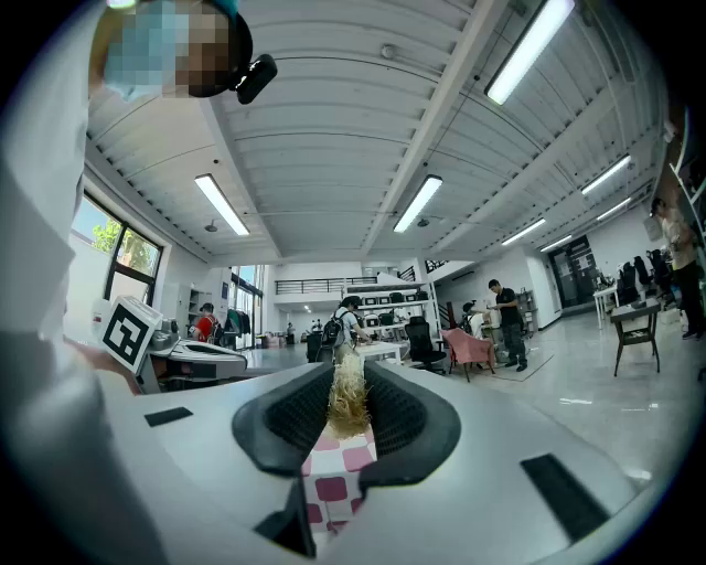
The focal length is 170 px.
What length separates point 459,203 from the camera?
2.484 meters

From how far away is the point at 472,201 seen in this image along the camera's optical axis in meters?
2.407

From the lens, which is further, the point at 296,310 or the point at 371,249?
the point at 296,310

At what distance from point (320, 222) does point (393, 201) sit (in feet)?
4.350

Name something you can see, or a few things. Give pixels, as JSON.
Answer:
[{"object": "scrubber", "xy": [350, 401]}]

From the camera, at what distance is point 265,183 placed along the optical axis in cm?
187.1

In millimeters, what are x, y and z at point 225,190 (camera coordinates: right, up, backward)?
(-1699, 1214, -1798)

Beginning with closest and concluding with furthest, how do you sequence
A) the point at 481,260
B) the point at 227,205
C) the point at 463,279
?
the point at 227,205, the point at 481,260, the point at 463,279

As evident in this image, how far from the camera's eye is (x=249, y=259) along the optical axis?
11.429 feet

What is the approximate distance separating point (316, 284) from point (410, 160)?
3.859 m

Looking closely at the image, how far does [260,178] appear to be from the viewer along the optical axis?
1.773 meters

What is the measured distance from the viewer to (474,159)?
1.594 meters

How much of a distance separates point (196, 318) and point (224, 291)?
5.599 ft

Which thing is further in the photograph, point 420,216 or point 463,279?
point 463,279

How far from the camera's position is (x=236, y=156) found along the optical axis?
1.314 meters

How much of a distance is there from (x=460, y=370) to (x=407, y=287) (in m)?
2.029

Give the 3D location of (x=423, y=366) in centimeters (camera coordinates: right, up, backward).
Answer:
(138.7, -167.5, -283.7)

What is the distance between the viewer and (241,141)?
4.069ft
